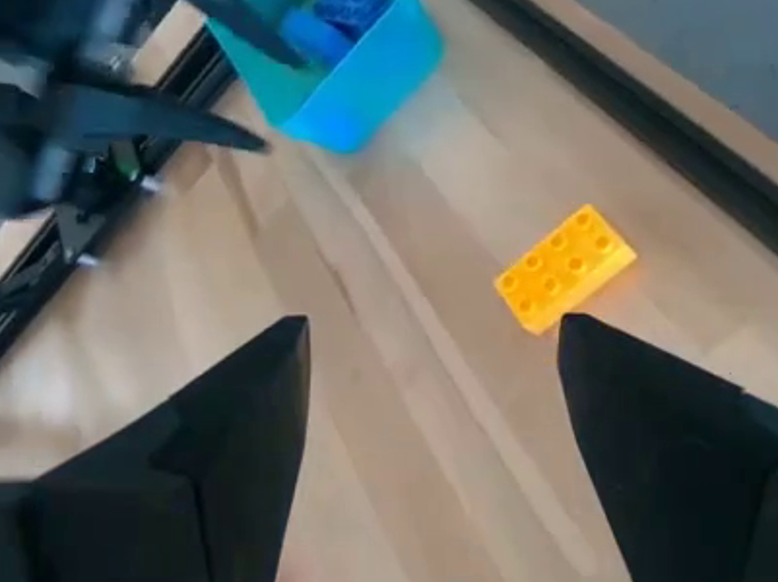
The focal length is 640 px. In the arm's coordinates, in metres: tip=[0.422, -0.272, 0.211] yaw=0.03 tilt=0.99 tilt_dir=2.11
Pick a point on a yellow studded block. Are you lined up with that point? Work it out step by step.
Yellow studded block: at (584, 253)
Going straight down, the gripper lands at: (723, 470)
Offset right in the picture ~ -0.036 m
Offset up in the picture ~ 0.103 m
Picture right, in the arm's axes = (cos(yaw), sin(yaw)) = (cos(0.03), sin(0.03)) = (1.000, 0.030)
Picture up, in the arm's axes = (-sin(yaw), cos(yaw)) = (-0.030, 1.000)
Move = offset right * picture right + offset up * picture up = -0.036 * (1.000, 0.030) + 0.103 * (-0.030, 1.000) = (-0.039, 0.102) m
Goal = tip + move = (0.422, -0.272) + (-0.039, 0.102) = (0.383, -0.170) m
Length of the move = sqrt((-0.039)**2 + 0.102**2) = 0.109 m
Lined up (within 0.02 m)? 0.109 >= 0.02, so no
